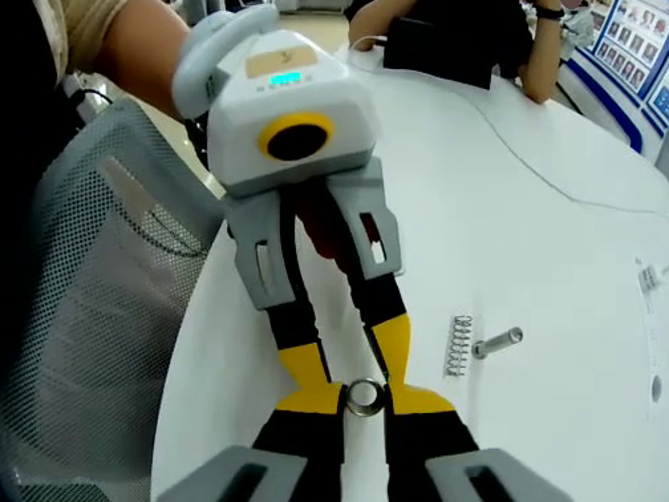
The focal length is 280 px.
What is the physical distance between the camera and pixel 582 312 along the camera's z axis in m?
0.214

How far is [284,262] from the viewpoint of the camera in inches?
5.40

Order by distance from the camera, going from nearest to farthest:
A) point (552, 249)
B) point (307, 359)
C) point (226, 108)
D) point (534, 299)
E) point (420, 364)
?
point (226, 108), point (307, 359), point (420, 364), point (534, 299), point (552, 249)

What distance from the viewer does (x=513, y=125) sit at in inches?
14.94

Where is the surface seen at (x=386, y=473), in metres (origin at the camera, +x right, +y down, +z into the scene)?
(0.034, 0.166, 0.158)

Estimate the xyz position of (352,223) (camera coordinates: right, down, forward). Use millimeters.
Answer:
(9, -14, 139)

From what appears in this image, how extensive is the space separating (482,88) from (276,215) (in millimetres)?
547

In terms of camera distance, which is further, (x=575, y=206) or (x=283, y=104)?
(x=575, y=206)

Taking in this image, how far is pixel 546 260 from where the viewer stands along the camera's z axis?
24.7 centimetres

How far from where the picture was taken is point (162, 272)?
26.2cm

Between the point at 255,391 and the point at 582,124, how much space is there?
830mm

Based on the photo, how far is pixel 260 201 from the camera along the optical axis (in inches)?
5.42

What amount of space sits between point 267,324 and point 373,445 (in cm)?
12.7

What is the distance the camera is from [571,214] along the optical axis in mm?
283

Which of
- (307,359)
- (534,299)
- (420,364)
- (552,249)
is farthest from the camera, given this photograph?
(552,249)

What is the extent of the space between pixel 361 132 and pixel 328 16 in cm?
437.5

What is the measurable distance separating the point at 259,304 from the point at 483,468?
11.8 cm

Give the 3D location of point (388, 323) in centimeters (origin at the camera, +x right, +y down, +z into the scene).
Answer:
(2.6, 3.6, 13.5)

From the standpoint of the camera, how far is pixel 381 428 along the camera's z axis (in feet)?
0.581

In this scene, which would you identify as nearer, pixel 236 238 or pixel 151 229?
pixel 236 238

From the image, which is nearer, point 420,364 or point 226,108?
point 226,108

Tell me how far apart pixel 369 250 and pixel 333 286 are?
0.104m

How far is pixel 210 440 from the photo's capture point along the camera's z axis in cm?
16.8
